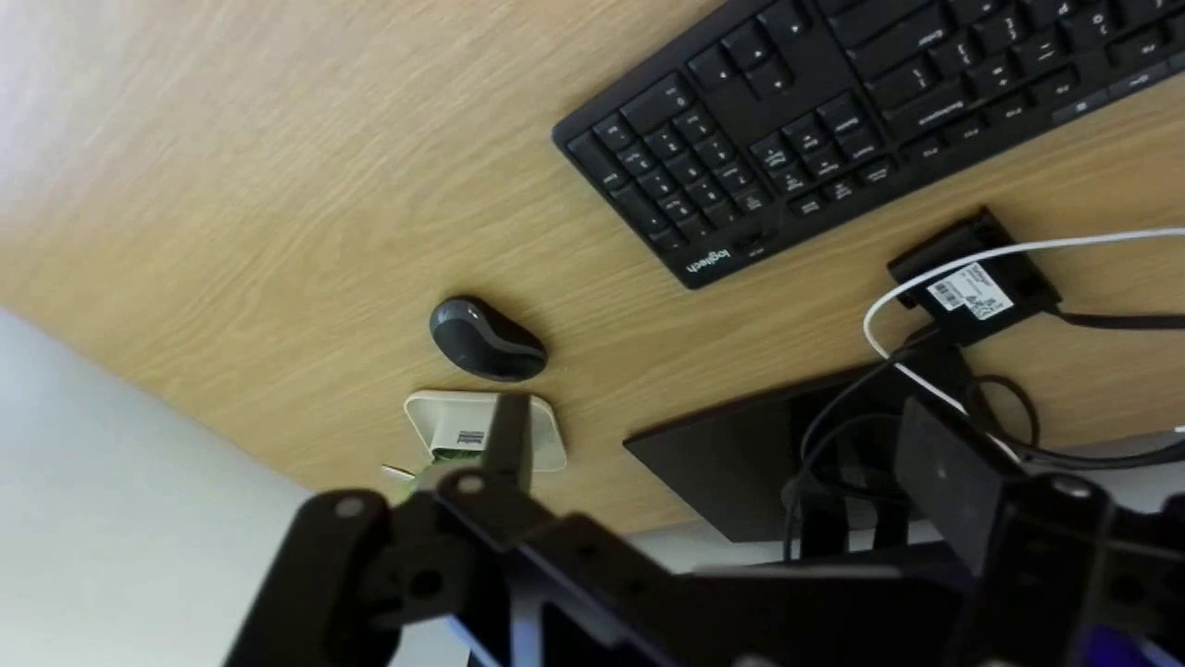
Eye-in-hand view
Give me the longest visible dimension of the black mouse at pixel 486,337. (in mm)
97 millimetres.
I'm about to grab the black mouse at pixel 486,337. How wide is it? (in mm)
54 millimetres.
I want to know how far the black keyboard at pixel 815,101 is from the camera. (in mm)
346 millimetres.
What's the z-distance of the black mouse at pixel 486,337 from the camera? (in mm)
516 millimetres.
